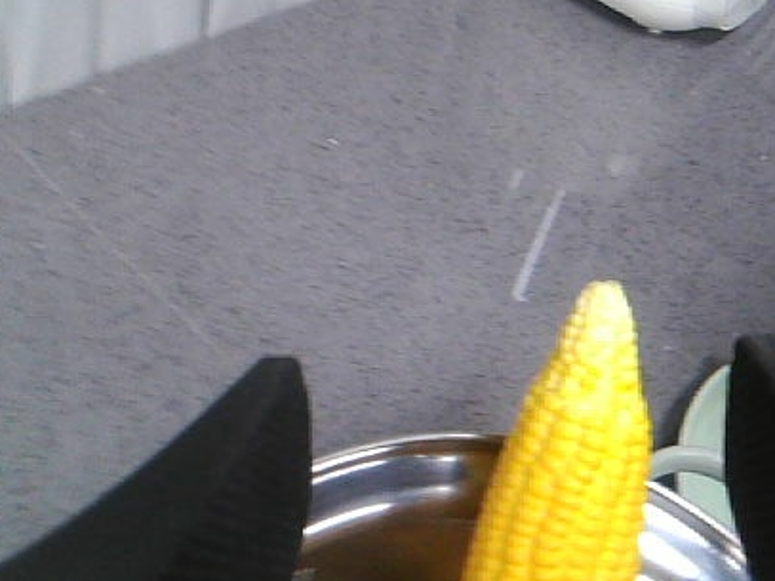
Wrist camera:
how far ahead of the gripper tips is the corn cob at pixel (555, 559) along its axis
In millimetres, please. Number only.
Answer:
60
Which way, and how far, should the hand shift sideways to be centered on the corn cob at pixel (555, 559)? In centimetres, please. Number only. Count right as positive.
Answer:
1.0
